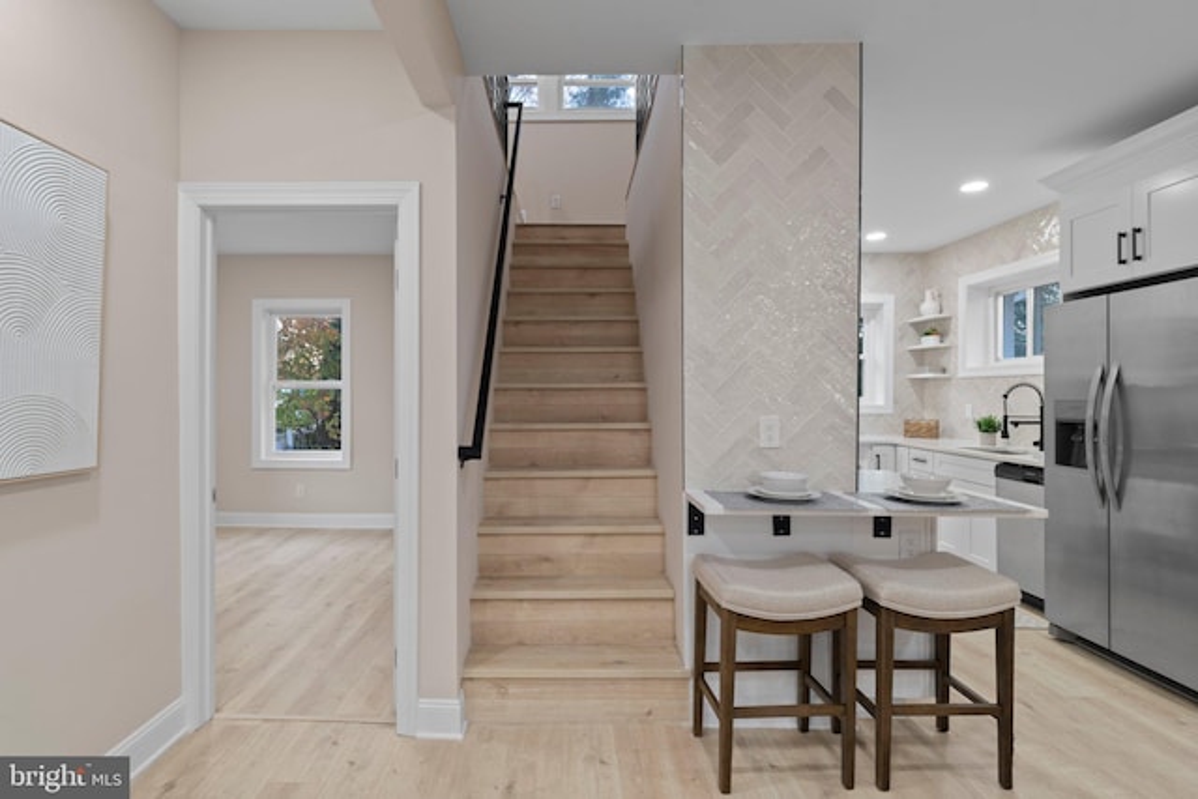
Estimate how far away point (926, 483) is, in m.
2.12
